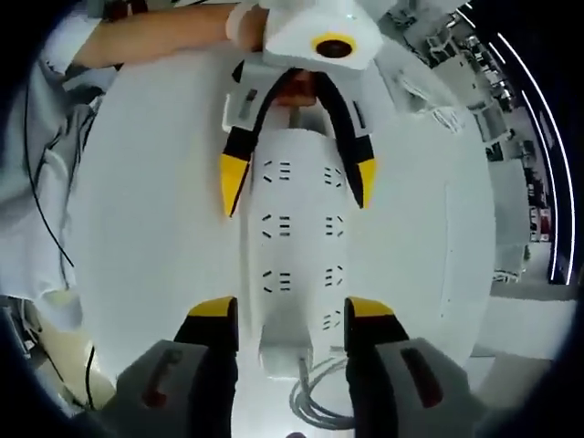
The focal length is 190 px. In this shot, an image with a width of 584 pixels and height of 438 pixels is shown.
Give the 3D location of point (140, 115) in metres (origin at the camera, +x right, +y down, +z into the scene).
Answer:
(-0.170, -0.115, 0.143)

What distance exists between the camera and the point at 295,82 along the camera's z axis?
16.3cm

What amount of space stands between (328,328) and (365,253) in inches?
3.83

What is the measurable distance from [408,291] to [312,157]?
0.788ft

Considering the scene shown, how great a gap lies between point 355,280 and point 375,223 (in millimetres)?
74

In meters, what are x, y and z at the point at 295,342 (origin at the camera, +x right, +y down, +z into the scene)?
(0.002, 0.081, 0.105)

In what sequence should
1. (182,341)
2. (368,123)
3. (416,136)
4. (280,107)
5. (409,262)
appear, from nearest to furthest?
(182,341)
(368,123)
(280,107)
(409,262)
(416,136)

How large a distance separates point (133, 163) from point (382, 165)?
29.9 centimetres

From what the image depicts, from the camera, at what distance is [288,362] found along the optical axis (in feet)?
0.326

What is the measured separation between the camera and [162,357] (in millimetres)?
44

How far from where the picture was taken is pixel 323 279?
0.163 m

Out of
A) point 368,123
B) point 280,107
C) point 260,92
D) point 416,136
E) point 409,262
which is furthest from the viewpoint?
point 416,136

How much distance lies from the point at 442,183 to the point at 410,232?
151mm

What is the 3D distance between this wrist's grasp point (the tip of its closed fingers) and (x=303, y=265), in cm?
3.4

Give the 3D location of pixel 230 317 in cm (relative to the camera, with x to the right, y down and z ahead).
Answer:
(-3.1, 5.0, 8.3)

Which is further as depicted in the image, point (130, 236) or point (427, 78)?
point (427, 78)

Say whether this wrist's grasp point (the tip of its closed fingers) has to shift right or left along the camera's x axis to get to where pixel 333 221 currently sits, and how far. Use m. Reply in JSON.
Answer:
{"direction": "right", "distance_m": 0.026}

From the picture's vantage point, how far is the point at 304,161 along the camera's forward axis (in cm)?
16.3

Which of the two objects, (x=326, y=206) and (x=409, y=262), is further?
(x=409, y=262)

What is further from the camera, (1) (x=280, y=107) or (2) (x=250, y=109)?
(1) (x=280, y=107)

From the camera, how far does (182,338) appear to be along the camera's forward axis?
6.2 centimetres

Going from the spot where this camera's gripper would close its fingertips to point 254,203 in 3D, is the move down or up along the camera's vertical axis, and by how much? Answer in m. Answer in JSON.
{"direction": "up", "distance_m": 0.068}

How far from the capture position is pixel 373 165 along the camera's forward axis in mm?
165

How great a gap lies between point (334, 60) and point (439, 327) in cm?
48.9

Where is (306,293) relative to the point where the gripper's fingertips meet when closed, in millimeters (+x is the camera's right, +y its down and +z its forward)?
(1, 10, 29)

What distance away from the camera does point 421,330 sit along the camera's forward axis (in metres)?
0.251

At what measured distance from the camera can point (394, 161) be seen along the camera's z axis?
0.241 meters
